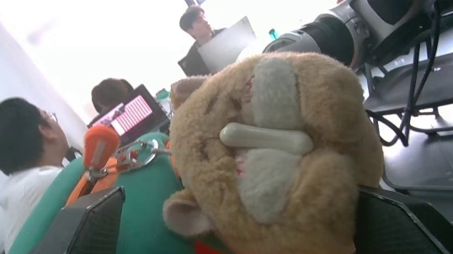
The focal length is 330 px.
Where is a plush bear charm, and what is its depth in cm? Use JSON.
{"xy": [275, 145], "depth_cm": 9.8}
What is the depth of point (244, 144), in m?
0.10
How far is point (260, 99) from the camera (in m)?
0.10
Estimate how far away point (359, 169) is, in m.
0.10
